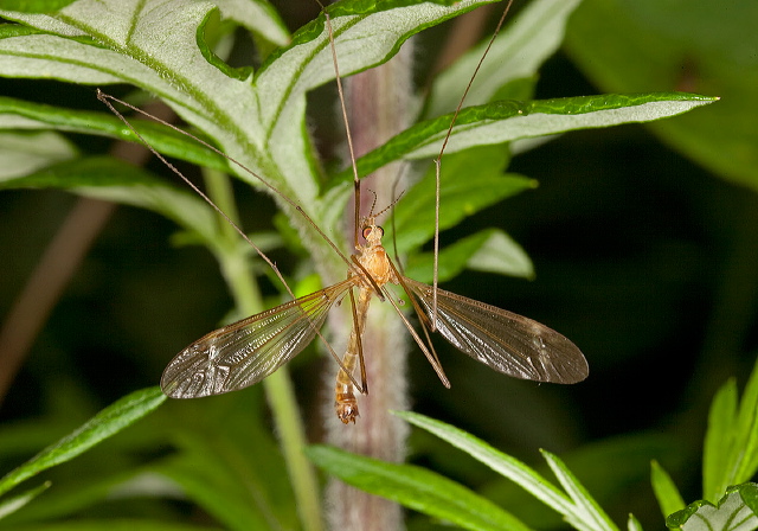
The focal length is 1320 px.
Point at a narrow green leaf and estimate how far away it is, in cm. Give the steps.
Location: (528, 121)
Opposite edges: (358, 160), (713, 100)
Apparent size = √((713 − 358)² + (160 − 100)²) = 360 px
Actual size ≈ 3.0 cm
Depth = focal length × actual size / apparent size = 1320 × 3.0 / 360 = 11.0 cm
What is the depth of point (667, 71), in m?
0.163
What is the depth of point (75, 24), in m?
0.103
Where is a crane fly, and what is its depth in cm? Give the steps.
Location: (310, 311)
Opposite edges: (168, 364), (563, 336)
Apparent size = √((563 − 168)² + (364 − 336)²) = 396 px
Actual size ≈ 4.2 cm
Depth = focal length × actual size / apparent size = 1320 × 4.2 / 396 = 14.0 cm
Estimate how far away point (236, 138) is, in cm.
11.8
